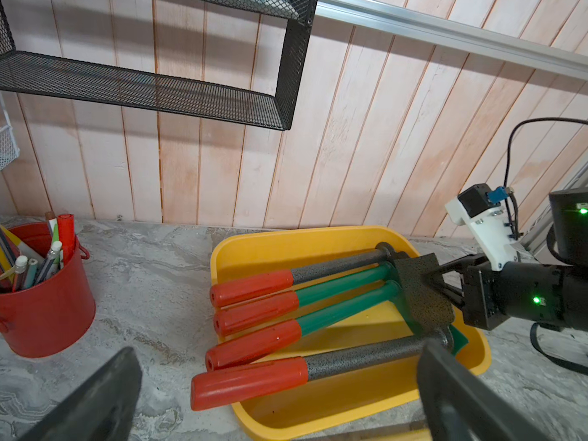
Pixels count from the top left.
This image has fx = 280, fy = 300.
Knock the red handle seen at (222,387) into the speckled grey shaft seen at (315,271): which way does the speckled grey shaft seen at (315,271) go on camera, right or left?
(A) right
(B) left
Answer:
(A) right
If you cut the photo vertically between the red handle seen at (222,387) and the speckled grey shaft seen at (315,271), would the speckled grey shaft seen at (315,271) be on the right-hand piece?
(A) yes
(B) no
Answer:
(A) yes
